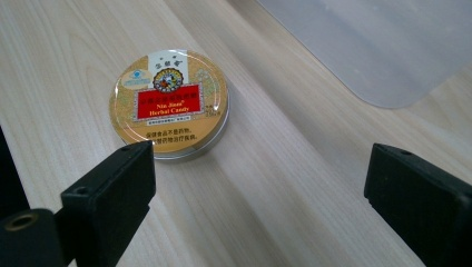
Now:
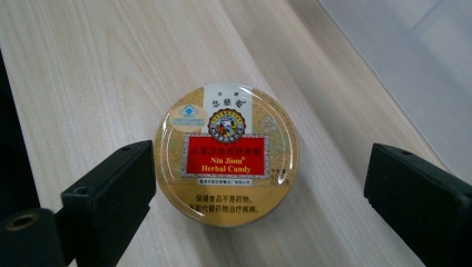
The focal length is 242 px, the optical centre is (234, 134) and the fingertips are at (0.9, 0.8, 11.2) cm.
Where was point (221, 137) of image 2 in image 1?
[164, 89]
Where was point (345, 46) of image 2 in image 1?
[268, 18]
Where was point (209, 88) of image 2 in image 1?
[152, 55]
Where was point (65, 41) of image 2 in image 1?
[32, 45]
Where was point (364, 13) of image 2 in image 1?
out of view
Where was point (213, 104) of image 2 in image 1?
[156, 66]
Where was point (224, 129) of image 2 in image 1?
[166, 83]
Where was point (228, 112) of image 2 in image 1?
[169, 71]
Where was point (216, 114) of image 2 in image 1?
[159, 73]
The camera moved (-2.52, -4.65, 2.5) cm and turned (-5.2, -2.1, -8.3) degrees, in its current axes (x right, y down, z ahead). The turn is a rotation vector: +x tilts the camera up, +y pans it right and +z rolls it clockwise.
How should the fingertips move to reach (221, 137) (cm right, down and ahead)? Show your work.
In image 1: (164, 89)
Lens distortion: small
Corrected for the turn = (164, 89) rotated by (5.2, 2.1, 8.3) degrees = (181, 57)
Parallax in y = 57 - 137 = -80 px
Pixels from centre = 57 - 134 = -77 px
Depth = (focal length * move down - pixels from centre * move ahead) / parallax = (242 * (-4.65) - (-77) * 2.5) / (-80) = (-1125.3 - (-192.5)) / (-80) = -932.8 / (-80) = 11.7 cm
Right of the camera = (x - centre x) * depth / focal length = (221 - 234) * 11.7 / 242 = -0.6 cm
Down from the camera = (y - centre y) * depth / focal length = (137 - 134) * 11.7 / 242 = 0.1 cm
From the fingertips = (right, down, depth) - fingertips = (-0.6, 0.1, 11.7) - (0.9, 0.8, 11.2) = (-1.5, -0.7, 0.5) cm
Between the fingers? maybe
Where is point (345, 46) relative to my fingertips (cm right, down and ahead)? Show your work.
In image 1: (268, 18)
Lens distortion: small
Corrected for the turn = (268, 18) rotated by (5.2, 2.1, 8.3) degrees = (298, -4)
Parallax in y = -4 - 46 = -50 px
Pixels from centre = -4 - 134 = -138 px
Depth = (focal length * move down - pixels from centre * move ahead) / parallax = (242 * (-4.65) - (-138) * 2.5) / (-50) = (-1125.3 - (-345)) / (-50) = -780.3 / (-50) = 15.6 cm
Right of the camera = (x - centre x) * depth / focal length = (345 - 234) * 15.6 / 242 = 7.2 cm
Down from the camera = (y - centre y) * depth / focal length = (46 - 134) * 15.6 / 242 = -5.7 cm
From the fingertips = (right, down, depth) - fingertips = (7.2, -5.7, 15.6) - (0.9, 0.8, 11.2) = (6.3, -6.5, 4.4) cm
Between the fingers? no
